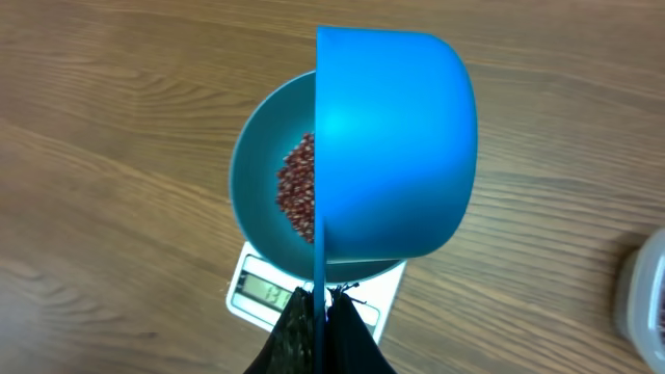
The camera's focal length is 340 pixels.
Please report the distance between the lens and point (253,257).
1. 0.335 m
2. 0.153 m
1
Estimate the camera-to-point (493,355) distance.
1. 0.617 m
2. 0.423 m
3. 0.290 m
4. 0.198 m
3
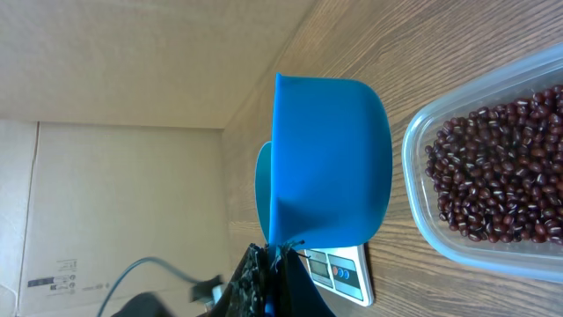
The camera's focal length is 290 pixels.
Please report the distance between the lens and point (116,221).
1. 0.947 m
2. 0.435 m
1
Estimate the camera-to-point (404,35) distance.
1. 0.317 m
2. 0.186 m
1
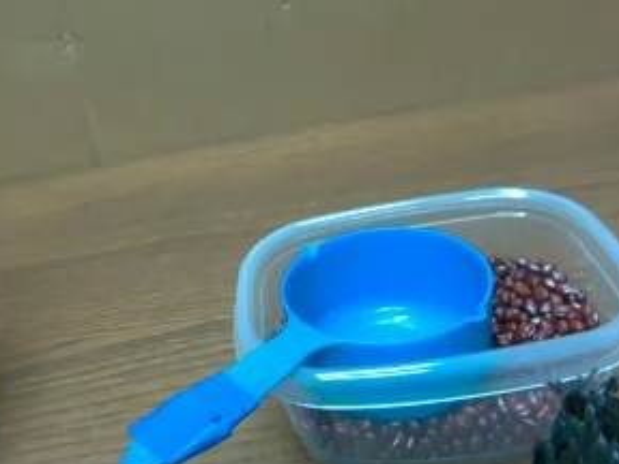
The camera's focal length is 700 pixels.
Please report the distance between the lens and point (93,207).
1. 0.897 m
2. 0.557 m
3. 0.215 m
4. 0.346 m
2
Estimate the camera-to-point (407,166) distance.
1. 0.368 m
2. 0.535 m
2
